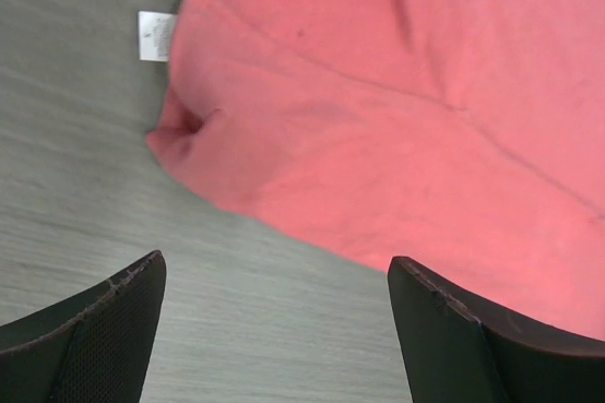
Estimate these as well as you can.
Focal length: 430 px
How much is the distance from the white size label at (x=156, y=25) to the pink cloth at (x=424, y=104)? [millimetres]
196 millimeters
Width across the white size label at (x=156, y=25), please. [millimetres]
17 millimeters
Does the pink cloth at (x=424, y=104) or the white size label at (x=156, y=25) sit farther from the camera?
The pink cloth
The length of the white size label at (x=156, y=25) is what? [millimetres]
27 millimeters
